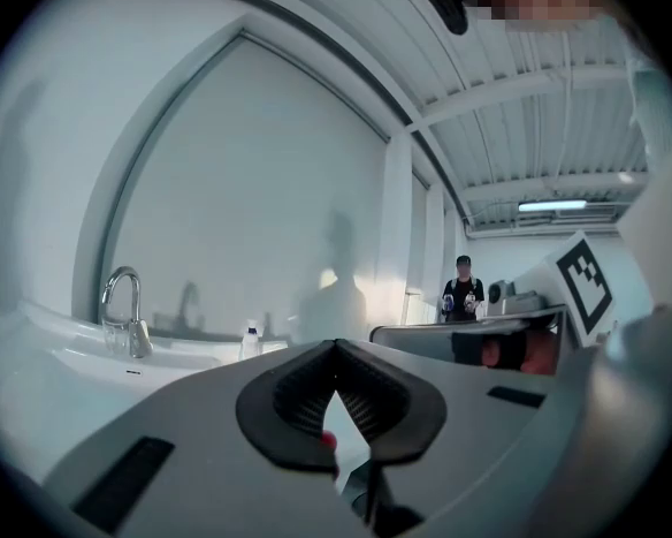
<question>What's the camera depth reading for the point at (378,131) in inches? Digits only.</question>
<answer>50.9</answer>
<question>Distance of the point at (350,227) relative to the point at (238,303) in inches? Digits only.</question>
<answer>30.4</answer>
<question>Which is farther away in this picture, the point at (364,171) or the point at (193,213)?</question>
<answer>point at (364,171)</answer>
